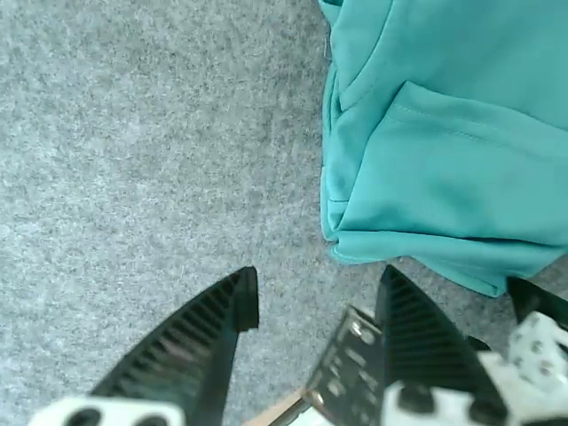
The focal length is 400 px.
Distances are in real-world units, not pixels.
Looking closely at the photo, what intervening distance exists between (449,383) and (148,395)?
2.38 inches

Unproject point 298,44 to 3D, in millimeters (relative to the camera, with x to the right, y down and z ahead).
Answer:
(7, -79, 186)

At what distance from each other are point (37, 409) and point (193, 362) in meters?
0.239

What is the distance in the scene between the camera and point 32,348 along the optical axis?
9.59 inches

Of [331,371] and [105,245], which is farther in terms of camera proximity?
[105,245]

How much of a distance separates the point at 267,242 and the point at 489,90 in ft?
0.426

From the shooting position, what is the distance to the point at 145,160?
0.205m

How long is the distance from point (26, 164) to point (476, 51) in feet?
0.725

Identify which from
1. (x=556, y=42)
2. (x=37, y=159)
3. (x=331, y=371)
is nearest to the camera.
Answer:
(x=331, y=371)

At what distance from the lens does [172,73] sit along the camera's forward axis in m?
0.191

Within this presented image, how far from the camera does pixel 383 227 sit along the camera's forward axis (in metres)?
0.200

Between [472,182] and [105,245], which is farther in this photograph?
[105,245]

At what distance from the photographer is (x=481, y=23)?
0.539 feet

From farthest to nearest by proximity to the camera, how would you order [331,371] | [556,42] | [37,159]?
[37,159] > [556,42] > [331,371]

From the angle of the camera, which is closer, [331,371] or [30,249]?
[331,371]

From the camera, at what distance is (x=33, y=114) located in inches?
7.77

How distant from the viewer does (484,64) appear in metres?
0.175

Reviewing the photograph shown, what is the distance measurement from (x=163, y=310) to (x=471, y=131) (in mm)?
189

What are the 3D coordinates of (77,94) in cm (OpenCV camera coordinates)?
(-9.9, -5.8, 19.4)

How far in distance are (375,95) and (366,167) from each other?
0.034 metres

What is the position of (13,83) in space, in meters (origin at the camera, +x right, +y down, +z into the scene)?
(-0.129, -0.063, 0.192)

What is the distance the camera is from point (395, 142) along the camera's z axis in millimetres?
185

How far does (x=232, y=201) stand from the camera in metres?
0.212
